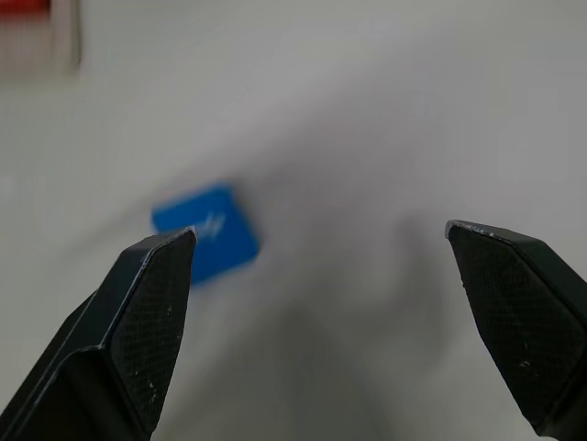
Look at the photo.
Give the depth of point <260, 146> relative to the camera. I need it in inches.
5.8
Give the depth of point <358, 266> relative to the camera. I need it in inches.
4.9
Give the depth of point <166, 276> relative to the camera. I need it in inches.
3.1
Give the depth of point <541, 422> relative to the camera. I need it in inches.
2.6
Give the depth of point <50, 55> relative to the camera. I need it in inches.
6.5
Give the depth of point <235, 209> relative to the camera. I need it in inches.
5.1
